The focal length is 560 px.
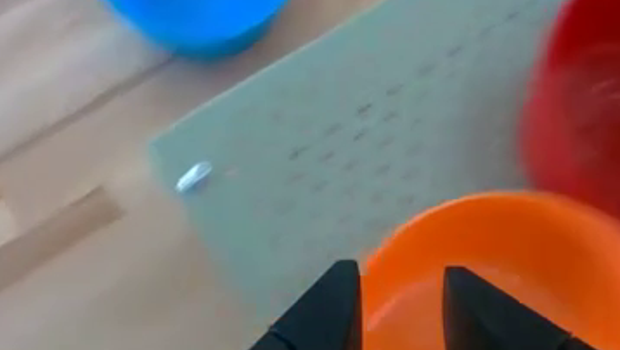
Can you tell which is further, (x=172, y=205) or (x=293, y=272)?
(x=172, y=205)

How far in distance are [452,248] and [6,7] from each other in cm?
34.1

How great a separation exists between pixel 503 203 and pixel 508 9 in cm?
11.6

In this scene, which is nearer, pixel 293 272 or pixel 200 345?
pixel 293 272

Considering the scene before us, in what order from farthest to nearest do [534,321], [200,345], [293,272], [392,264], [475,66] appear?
[200,345], [475,66], [293,272], [392,264], [534,321]

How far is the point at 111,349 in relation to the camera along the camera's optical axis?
328 millimetres

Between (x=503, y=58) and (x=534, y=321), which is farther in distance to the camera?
(x=503, y=58)

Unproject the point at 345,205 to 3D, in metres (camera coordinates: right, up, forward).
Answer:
(0.014, -0.012, 0.218)

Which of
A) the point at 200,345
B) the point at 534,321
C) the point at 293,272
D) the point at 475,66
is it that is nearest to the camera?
the point at 534,321

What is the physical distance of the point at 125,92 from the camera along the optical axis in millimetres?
368

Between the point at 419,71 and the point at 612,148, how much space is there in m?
0.09

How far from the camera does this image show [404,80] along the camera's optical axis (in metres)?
0.23

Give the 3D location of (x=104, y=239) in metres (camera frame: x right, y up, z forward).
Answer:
(-0.121, -0.039, 0.344)

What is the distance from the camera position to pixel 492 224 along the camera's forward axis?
0.17m

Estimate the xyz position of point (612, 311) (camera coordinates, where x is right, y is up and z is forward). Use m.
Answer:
(0.096, -0.043, 0.169)

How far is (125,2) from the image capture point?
1.139 feet

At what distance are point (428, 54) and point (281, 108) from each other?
0.07 metres

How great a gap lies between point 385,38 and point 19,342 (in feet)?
0.86

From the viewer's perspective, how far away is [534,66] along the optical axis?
0.784 feet

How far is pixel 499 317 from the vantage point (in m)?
0.08

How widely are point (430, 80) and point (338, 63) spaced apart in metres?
0.04

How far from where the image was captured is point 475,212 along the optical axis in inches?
6.69

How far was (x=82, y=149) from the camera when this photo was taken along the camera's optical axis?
1.172 ft
